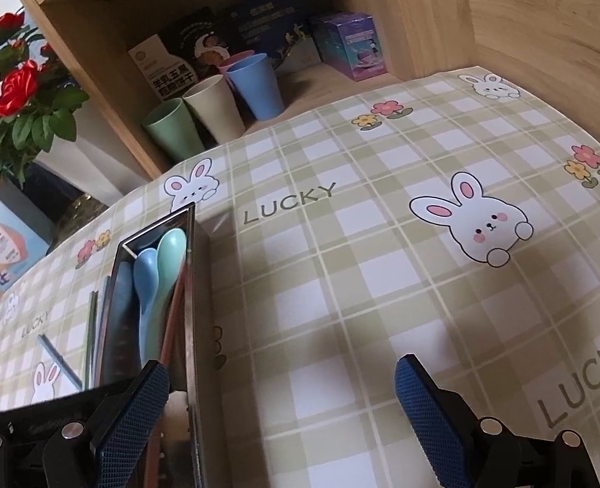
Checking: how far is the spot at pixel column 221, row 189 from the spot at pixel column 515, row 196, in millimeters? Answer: My estimate is 301 mm.
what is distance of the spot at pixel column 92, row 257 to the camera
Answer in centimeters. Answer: 37.5 cm, roughly.
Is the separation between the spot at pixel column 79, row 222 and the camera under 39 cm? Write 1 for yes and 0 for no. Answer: 0
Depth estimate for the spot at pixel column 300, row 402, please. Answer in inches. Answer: I'd say 6.7 in.
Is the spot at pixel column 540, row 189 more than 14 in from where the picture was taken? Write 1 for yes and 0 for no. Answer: 0
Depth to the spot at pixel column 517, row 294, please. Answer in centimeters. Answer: 16.9 cm.
